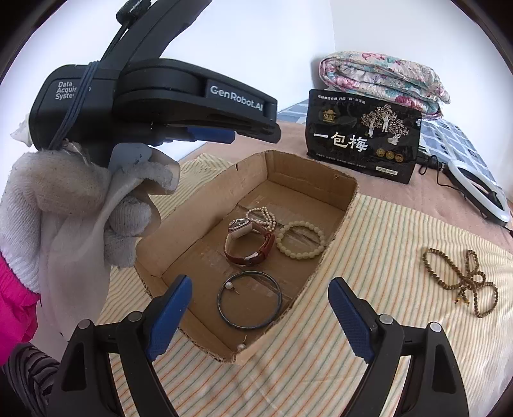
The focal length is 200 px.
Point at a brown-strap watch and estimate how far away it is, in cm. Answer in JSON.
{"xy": [239, 227], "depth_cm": 24.7}
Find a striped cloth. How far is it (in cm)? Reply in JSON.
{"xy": [307, 371], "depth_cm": 14.6}
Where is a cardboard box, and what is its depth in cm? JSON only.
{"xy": [296, 187], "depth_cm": 31.2}
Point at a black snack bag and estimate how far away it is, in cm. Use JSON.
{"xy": [362, 133], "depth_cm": 31.5}
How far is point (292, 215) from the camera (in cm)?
27.9
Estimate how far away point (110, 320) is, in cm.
19.4
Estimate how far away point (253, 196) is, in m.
0.315
